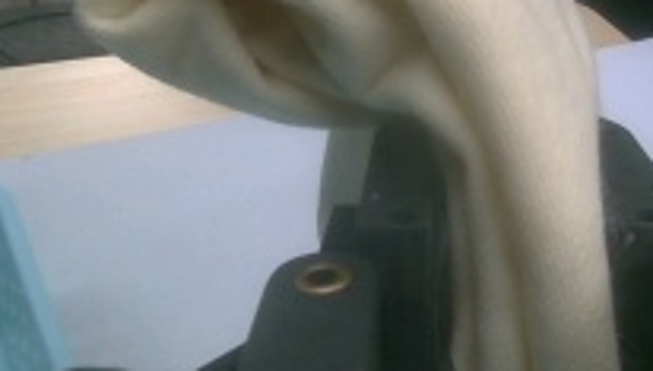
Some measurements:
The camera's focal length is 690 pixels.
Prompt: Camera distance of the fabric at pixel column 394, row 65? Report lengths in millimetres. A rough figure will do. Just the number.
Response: 85

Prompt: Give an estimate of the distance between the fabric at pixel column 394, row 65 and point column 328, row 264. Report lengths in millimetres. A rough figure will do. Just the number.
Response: 27

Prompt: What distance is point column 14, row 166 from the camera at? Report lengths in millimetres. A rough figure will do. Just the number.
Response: 387

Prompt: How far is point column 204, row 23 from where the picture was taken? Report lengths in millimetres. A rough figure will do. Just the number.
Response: 92

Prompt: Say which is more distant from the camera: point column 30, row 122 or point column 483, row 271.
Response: point column 30, row 122

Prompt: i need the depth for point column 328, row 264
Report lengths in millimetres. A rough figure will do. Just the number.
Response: 74

